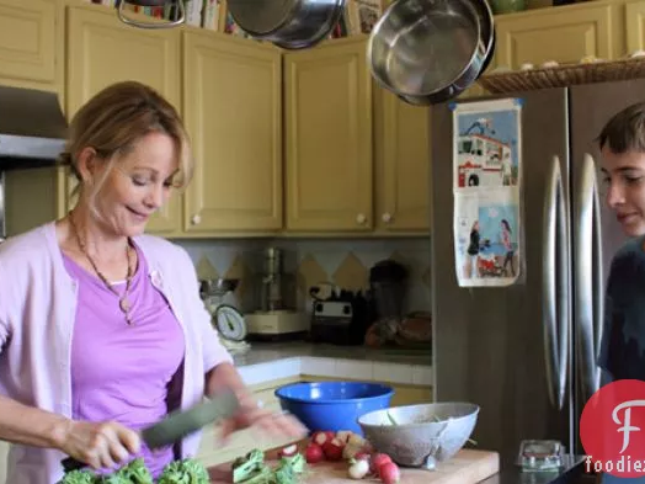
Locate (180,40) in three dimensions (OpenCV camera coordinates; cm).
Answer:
(-51, -72, 345)

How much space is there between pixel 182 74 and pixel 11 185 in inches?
28.4

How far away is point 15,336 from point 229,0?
0.75 metres

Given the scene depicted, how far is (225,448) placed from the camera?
3.16m

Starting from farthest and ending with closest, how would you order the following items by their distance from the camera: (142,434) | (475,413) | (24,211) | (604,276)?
(24,211) > (604,276) > (475,413) > (142,434)

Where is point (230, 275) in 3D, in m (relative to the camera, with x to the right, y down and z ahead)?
(-0.39, 0.14, 4.12)

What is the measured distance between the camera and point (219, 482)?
1619mm

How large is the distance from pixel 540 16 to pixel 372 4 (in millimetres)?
928

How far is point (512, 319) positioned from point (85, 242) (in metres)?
1.48

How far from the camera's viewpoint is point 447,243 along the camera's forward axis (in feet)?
9.64

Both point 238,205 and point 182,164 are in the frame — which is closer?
point 182,164

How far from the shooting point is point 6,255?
1622 millimetres

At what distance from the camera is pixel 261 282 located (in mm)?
4280

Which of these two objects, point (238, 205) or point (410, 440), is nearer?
point (410, 440)

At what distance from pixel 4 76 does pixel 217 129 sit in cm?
94

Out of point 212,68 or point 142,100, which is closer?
point 142,100

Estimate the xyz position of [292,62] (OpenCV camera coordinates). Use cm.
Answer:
(-12, -71, 386)

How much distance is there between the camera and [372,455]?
169 cm

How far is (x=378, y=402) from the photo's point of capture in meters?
1.88

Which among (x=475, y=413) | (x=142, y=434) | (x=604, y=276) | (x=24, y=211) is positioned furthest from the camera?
(x=24, y=211)

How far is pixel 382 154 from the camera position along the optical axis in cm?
365

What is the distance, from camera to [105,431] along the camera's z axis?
4.56 ft

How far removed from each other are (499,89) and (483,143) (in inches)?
6.9
